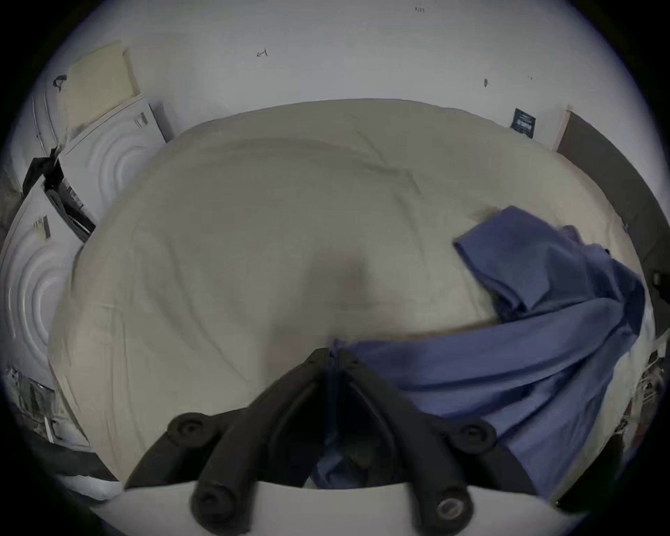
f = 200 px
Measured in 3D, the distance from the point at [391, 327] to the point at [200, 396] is 16.4 cm.
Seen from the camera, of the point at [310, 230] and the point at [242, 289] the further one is the point at [310, 230].
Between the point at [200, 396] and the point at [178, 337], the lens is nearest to the point at [200, 396].
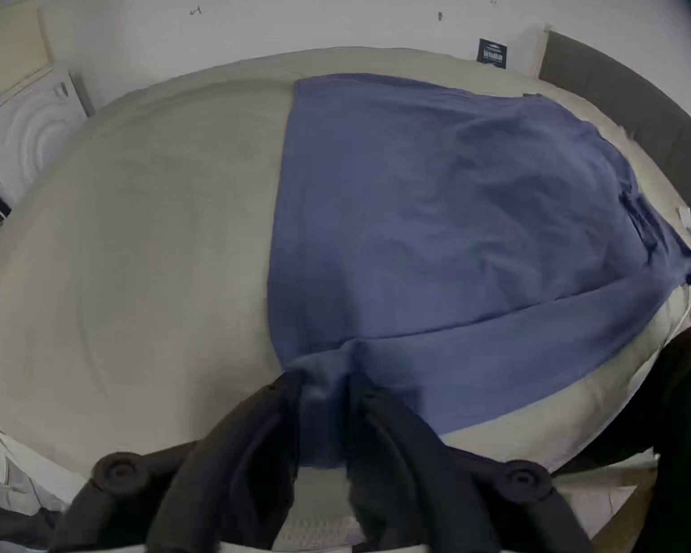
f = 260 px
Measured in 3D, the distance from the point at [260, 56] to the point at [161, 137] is 81.7 cm.
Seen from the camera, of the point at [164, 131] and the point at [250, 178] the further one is the point at [164, 131].
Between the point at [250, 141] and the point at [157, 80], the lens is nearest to the point at [250, 141].
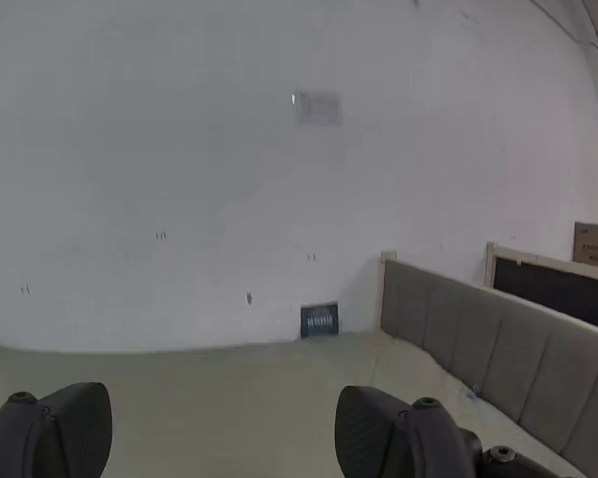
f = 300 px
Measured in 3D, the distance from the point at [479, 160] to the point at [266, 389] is 159.0 cm.
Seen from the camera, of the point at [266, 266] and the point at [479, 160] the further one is the point at [479, 160].
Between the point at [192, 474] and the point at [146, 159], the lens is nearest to the point at [192, 474].
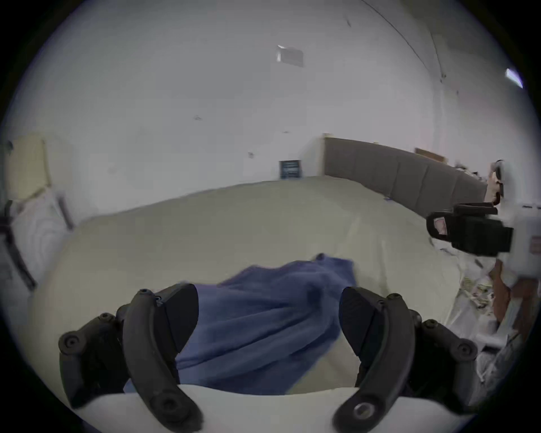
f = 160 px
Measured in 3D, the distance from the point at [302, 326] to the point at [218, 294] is 17.9 cm.
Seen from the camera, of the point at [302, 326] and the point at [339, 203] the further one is the point at [339, 203].
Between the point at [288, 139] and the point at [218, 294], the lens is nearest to the point at [218, 294].
